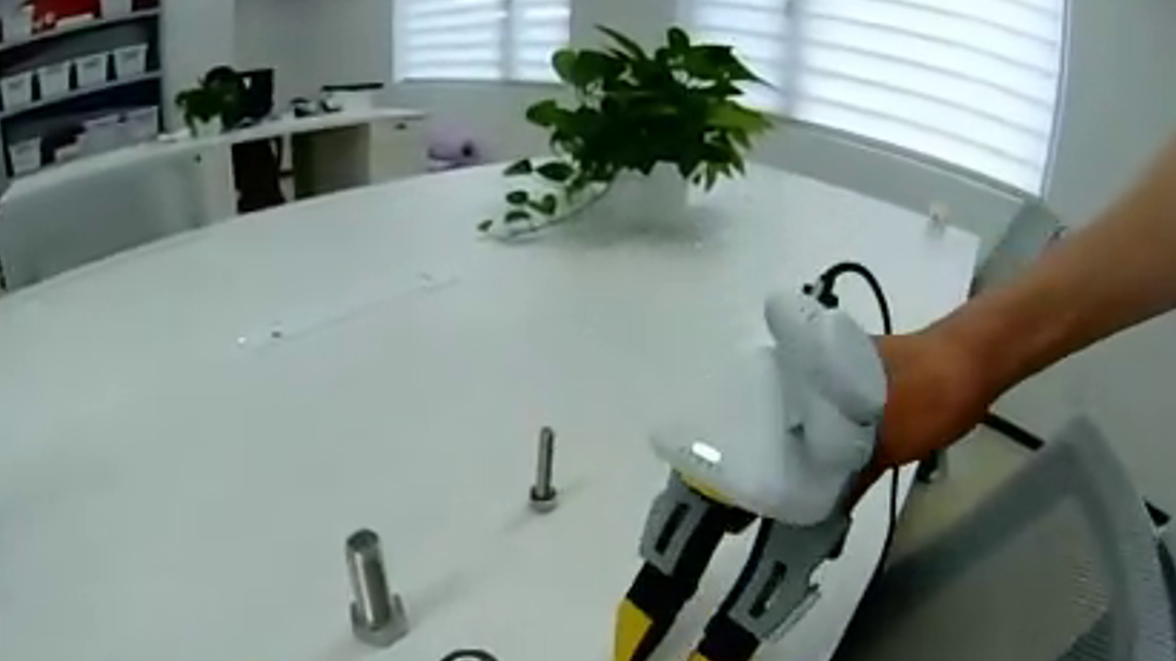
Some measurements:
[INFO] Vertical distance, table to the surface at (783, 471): 6.2 inches
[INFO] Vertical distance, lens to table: 10.6 inches
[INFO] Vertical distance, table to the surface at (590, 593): 0.0 inches
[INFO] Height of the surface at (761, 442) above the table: 6.5 inches
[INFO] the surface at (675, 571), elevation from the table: 2.7 inches
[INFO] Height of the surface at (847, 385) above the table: 7.6 inches
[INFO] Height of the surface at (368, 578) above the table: 1.9 inches
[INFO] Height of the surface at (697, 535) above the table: 3.4 inches
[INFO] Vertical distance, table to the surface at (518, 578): 0.0 inches
